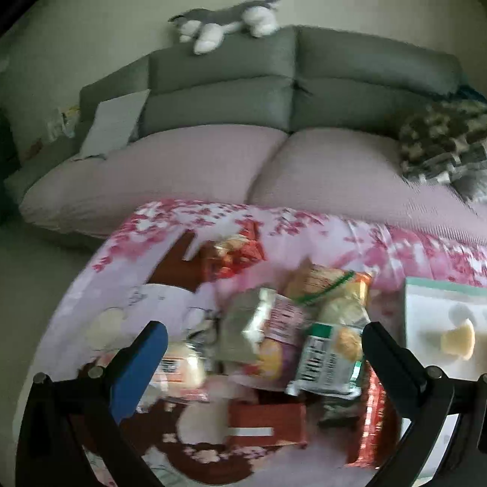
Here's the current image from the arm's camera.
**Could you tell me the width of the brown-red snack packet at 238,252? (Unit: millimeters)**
Probably around 43 millimeters.

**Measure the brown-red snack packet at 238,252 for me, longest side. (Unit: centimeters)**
Around 7.8 centimeters, longest side.

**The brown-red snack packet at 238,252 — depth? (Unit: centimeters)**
Roughly 27.5 centimeters.

